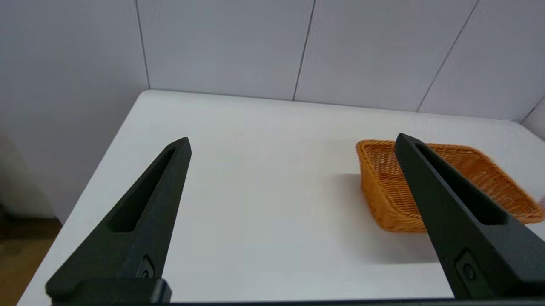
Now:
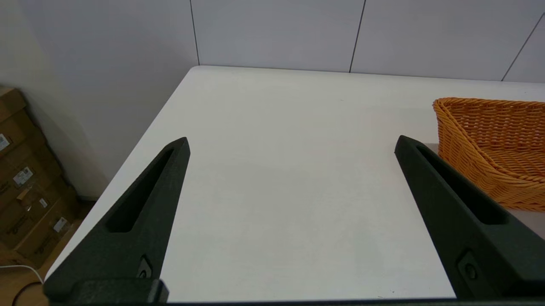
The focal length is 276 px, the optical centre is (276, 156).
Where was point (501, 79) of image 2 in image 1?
[416, 110]
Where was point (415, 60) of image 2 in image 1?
[348, 93]
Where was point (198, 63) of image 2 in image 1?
[148, 86]
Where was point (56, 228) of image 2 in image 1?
out of view
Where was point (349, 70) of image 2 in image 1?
[292, 98]
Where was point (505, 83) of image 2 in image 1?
[418, 114]
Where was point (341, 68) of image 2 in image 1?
[285, 96]
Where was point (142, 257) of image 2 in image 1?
on the gripper
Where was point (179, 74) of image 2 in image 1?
[127, 96]
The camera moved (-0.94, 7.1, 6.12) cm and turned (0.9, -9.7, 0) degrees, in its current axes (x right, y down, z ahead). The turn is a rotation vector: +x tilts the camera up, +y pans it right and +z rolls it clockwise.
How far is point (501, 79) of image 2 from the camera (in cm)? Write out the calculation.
Same point in image 1: (416, 110)
Lens distortion: small
Without the rotation = (416, 110) rotated by (-0.9, 9.7, 0) degrees = (480, 110)
Disparity in y = 110 - 79 = 31 px
Pixels from centre = 110 - 156 = -46 px
Depth = (focal length · move down - pixels from centre · move ahead) / disparity = (276 · 7.1 - (-46) · 6.12) / 31 = (1959.6 - (-281.52)) / 31 = 2241.12 / 31 = 72.3 cm
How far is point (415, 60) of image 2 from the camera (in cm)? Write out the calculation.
Same point in image 1: (348, 93)
Lens distortion: small
Without the rotation = (348, 93) rotated by (-0.9, 9.7, 0) degrees = (400, 94)
Disparity in y = 94 - 60 = 34 px
Pixels from centre = 94 - 156 = -62 px
Depth = (focal length · move down - pixels from centre · move ahead) / disparity = (276 · 7.1 - (-62) · 6.12) / 34 = (1959.6 - (-379.44)) / 34 = 2339.04 / 34 = 68.8 cm
